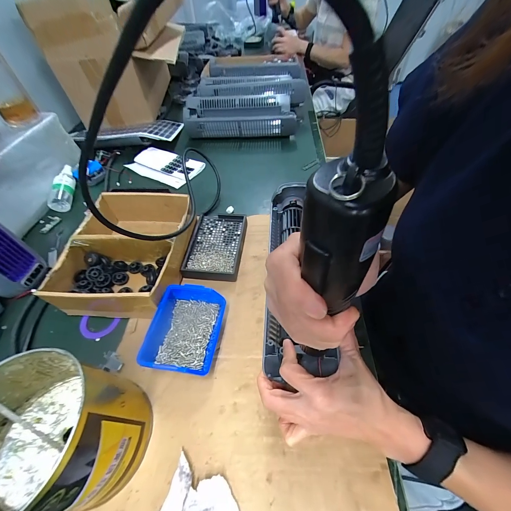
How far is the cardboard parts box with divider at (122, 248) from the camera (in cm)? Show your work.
Opposite edges: (42, 281), (180, 281)
Physical span ≈ 22.7 cm
Span in pixels = 180 - 42 = 138 px
Focal length ≈ 250 px
Distance = focal length × physical span / span in pixels = 250 × 22.7 / 138 = 41.1 cm
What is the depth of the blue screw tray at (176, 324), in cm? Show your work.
Opposite edges: (196, 285), (171, 371)
Physical span ≈ 12.1 cm
Span in pixels = √((196 - 171)² + (371 - 285)²) = 90 px
Distance = focal length × physical span / span in pixels = 250 × 12.1 / 90 = 33.6 cm
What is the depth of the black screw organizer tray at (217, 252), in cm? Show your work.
Opposite edges: (216, 215), (216, 280)
Physical span ≈ 11.8 cm
Span in pixels = 280 - 215 = 65 px
Distance = focal length × physical span / span in pixels = 250 × 11.8 / 65 = 45.4 cm
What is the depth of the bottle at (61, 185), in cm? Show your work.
Opposite edges: (70, 165), (57, 212)
Physical span ≈ 10.8 cm
Span in pixels = √((70 - 57)² + (212 - 165)²) = 49 px
Distance = focal length × physical span / span in pixels = 250 × 10.8 / 49 = 55.1 cm
